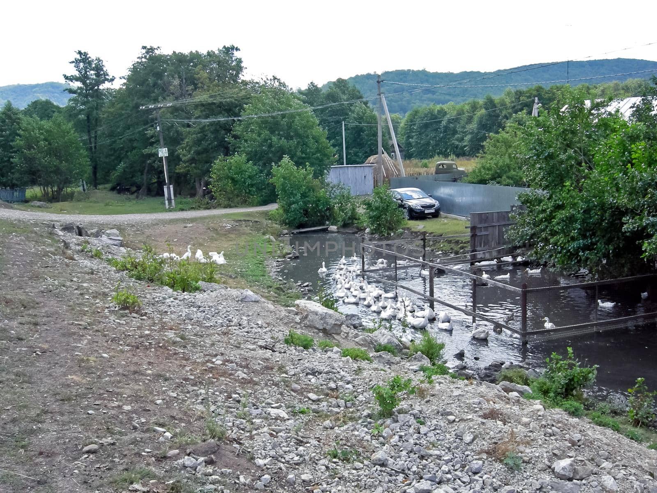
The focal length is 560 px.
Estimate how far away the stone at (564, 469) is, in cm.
548.0
